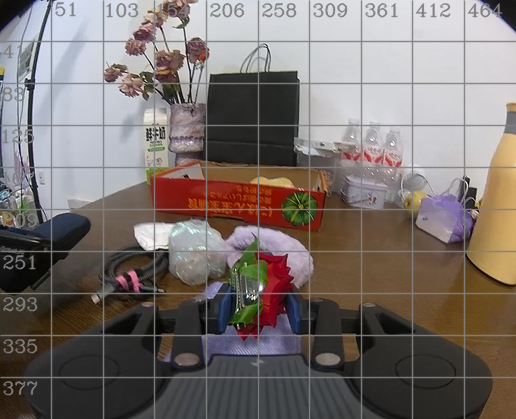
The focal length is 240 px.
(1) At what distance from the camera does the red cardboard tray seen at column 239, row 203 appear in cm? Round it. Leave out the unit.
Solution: 40
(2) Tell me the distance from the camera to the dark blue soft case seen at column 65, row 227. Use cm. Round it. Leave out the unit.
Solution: 20
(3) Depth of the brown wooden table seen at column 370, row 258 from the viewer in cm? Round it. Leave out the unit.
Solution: 32
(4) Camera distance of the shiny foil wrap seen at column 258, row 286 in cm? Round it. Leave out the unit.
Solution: 13
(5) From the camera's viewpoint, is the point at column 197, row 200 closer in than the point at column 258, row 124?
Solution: yes
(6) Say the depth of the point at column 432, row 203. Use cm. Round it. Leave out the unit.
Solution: 40
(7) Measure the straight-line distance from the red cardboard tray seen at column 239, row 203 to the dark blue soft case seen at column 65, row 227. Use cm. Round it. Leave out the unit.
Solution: 27
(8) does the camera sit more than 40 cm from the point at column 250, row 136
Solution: yes
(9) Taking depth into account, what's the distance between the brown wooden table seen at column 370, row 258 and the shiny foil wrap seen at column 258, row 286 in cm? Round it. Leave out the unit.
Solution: 25
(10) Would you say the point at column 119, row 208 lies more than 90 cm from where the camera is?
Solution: no
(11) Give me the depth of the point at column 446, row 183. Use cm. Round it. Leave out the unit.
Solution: 57
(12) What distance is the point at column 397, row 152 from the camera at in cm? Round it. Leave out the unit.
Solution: 56
